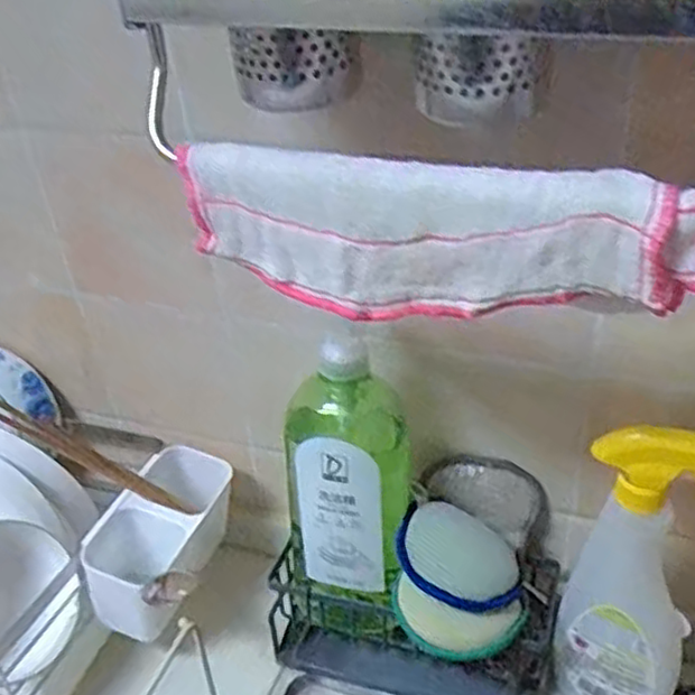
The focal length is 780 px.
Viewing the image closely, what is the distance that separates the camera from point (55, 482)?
760 millimetres

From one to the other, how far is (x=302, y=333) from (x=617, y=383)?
0.878 ft

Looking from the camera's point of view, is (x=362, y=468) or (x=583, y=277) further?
(x=362, y=468)

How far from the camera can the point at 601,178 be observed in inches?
13.14

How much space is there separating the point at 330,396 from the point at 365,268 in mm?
201

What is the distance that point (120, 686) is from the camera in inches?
27.05

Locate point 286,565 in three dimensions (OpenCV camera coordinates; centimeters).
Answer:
(-5.3, 18.8, 67.1)

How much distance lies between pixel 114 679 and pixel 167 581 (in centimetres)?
17.9

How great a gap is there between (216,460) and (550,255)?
19.01 inches

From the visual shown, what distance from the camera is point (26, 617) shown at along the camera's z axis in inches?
23.26

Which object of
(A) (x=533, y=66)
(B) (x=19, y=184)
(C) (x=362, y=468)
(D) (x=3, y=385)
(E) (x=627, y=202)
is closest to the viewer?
(E) (x=627, y=202)

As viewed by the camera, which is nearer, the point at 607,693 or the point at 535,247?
the point at 535,247

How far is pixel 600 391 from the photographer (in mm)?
586

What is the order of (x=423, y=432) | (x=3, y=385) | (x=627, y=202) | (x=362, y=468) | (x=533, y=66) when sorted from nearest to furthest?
(x=627, y=202)
(x=533, y=66)
(x=362, y=468)
(x=423, y=432)
(x=3, y=385)

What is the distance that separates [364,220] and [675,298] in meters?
0.15

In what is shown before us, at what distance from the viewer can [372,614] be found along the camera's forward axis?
0.65 metres

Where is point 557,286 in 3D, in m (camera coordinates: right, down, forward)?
(0.096, -0.028, 0.356)

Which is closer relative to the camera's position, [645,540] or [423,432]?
[645,540]

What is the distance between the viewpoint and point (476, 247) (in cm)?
35.9

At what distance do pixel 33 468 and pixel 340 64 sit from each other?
0.52 metres

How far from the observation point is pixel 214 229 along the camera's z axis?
1.332 feet

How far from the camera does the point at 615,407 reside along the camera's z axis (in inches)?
23.20

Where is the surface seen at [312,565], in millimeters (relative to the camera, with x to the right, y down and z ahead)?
(-29, 181, 645)
